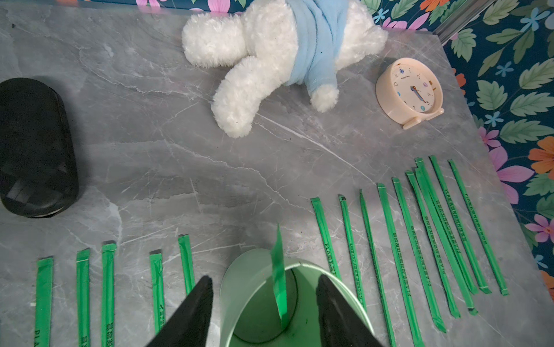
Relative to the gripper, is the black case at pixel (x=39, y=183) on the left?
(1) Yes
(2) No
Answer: 1
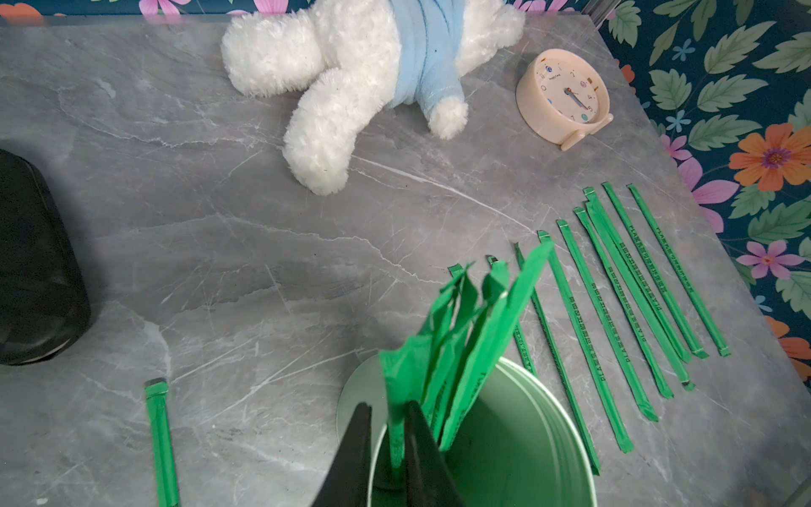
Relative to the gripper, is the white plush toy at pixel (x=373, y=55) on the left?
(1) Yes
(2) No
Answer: 1
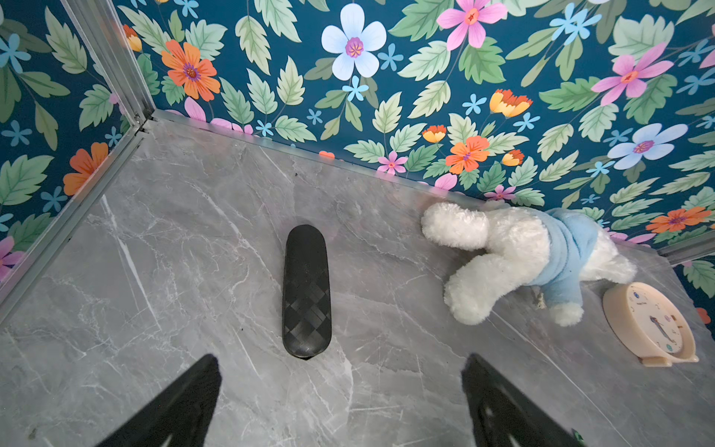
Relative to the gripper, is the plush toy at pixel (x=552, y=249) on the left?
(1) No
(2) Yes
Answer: 1
